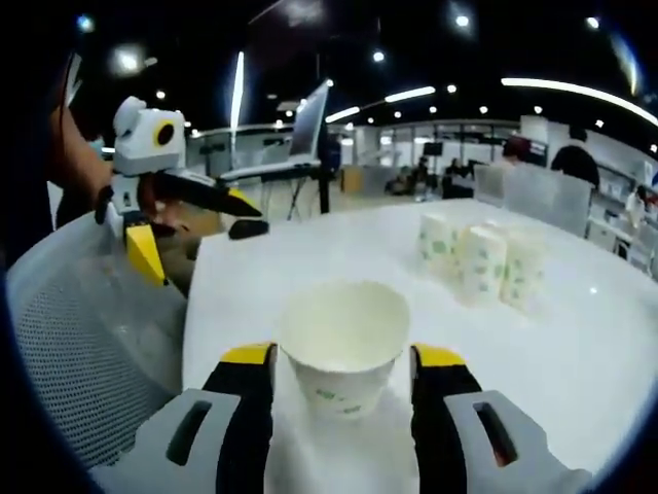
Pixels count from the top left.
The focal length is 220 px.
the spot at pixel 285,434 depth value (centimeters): 10.1
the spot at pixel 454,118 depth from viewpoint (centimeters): 408.1
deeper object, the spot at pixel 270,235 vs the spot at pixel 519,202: spot at pixel 519,202
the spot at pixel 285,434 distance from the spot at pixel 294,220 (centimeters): 51.1
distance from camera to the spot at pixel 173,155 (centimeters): 16.5
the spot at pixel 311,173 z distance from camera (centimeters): 56.7
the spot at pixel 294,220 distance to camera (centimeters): 56.5
